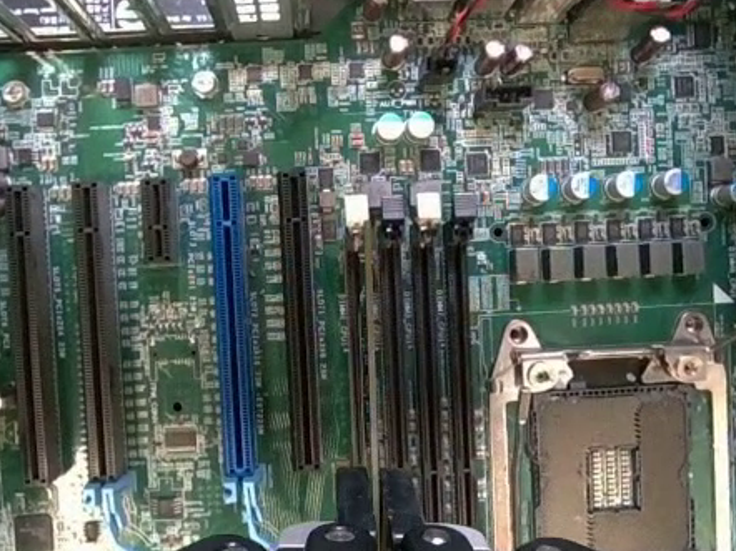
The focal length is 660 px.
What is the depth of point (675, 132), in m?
0.208
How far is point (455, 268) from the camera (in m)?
0.204
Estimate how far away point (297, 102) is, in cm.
20.6
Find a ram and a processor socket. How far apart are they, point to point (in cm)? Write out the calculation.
Ram: at (372, 385), depth ~ 19.7 cm
Processor socket: at (613, 471), depth ~ 20.8 cm
Gap across the image ~ 8.3 cm
Depth gap = 20.8 - 19.7 = 1.1 cm
Straight-line distance = sqrt(gap across the image**2 + depth gap**2) = sqrt(8.3**2 + 1.1**2) = 8.4 cm
